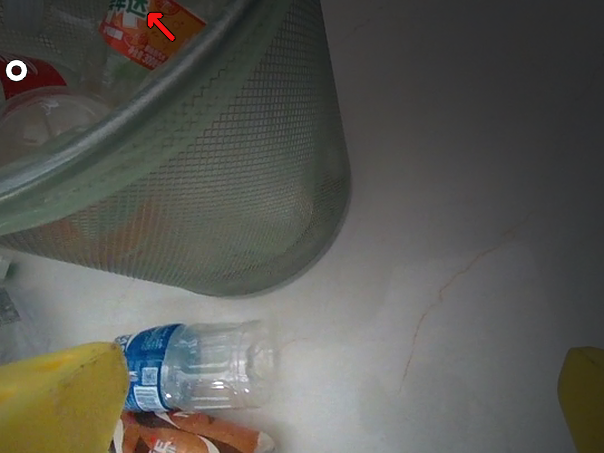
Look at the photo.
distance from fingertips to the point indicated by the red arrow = 23 centimetres.
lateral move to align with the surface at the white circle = 18 centimetres left.
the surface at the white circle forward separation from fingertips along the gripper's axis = 18 centimetres.
